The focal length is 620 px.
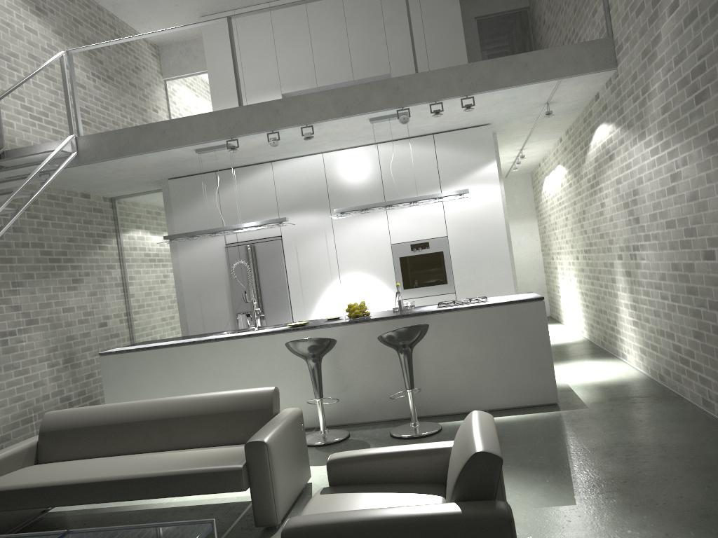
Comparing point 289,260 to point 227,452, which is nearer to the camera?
point 227,452

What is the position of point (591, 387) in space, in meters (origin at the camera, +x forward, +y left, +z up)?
(6.07, -2.27, -1.16)

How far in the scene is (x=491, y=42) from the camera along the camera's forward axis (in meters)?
10.4

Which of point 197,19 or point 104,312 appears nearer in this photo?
point 104,312

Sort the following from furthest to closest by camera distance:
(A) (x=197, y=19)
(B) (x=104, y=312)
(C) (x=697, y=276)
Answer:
(A) (x=197, y=19)
(B) (x=104, y=312)
(C) (x=697, y=276)

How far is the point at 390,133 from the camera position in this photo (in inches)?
288

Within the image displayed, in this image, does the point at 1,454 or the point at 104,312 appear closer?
the point at 1,454

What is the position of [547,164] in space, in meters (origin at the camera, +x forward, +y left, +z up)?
(10.66, -3.23, 1.80)

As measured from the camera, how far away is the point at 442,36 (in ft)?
31.7

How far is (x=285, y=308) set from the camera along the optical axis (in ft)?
25.9

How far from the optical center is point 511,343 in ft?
18.5

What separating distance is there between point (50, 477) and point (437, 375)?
3.26 m

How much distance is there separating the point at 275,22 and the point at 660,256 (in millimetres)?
7299

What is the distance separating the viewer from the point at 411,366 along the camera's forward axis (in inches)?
209

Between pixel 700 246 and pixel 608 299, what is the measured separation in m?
3.16

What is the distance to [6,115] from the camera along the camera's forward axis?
23.2 ft

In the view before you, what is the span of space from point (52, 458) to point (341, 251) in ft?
13.8

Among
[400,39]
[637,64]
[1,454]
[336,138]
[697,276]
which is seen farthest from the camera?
[400,39]

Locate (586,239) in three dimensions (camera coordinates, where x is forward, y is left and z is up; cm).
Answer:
(831, -304, 39)

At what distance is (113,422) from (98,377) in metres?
4.03

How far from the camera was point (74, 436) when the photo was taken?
445 centimetres

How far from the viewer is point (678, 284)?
502 centimetres

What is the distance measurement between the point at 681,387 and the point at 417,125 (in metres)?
3.82
